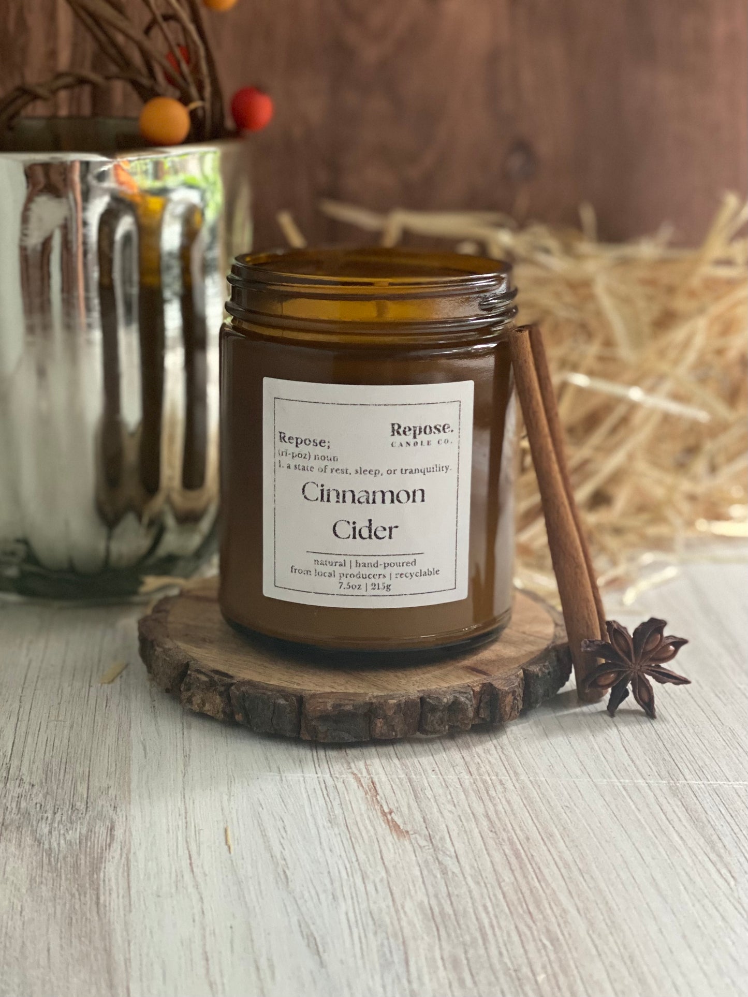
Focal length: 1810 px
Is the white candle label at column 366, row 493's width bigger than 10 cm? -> No
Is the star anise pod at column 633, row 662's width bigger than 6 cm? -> No
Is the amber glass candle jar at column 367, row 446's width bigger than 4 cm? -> Yes
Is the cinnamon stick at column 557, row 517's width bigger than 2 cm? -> No
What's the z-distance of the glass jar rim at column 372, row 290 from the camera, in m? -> It's 0.422 m away.
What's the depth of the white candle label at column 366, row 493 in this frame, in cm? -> Around 43.0 cm.
